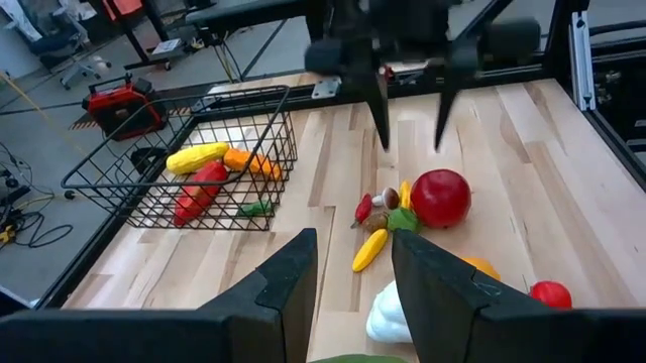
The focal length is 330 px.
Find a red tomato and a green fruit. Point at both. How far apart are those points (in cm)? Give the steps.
Red tomato: at (440, 192), depth ≈ 36.8 cm
Green fruit: at (402, 218), depth ≈ 38.9 cm
Offset in the image plane ≈ 5.0 cm
Depth offset = 38.9 − 36.8 = 2.1 cm
Distance = √(offset in the image plane² + depth offset²) = √(5.0² + 2.1²) = 5.4 cm
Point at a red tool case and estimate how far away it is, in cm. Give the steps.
Position in the image: (113, 105)
Edge pixels: (92, 117), (157, 97)
Apparent size = √((157 − 92)² + (117 − 97)²) = 68 px
Physical size ≈ 53.0 cm
Depth = focal length × physical size / apparent size = 330 × 53.0 / 68 = 257.2 cm
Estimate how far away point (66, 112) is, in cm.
349.1
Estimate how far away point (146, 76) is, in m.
3.632
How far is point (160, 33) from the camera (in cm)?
371.7
